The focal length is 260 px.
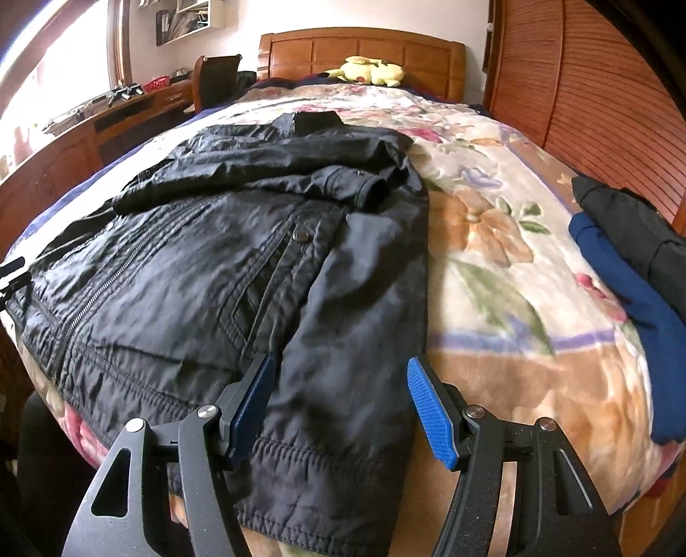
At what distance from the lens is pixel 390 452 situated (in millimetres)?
110

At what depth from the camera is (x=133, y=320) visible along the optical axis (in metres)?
0.140

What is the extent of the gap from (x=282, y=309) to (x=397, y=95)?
4.801 feet

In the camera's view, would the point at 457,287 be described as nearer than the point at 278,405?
No

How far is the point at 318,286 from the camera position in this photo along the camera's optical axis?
18.3cm

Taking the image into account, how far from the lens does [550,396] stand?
131 mm

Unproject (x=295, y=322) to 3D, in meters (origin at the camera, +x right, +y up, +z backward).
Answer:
(-0.029, -0.017, -0.163)

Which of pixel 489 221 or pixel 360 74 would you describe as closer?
pixel 489 221

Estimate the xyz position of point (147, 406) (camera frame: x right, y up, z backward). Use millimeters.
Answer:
(-106, -61, -109)

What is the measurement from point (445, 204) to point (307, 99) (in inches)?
43.37

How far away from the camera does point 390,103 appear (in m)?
1.006

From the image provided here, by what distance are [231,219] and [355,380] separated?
19.4cm

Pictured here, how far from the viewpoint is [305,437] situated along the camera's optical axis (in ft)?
0.374

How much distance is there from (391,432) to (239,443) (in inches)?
3.00

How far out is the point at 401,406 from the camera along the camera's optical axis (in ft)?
0.412

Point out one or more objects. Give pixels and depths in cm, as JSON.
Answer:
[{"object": "jacket", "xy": [215, 266], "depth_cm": 18.2}]

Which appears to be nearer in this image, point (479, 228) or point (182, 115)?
point (479, 228)

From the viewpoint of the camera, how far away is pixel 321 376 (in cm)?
13.7
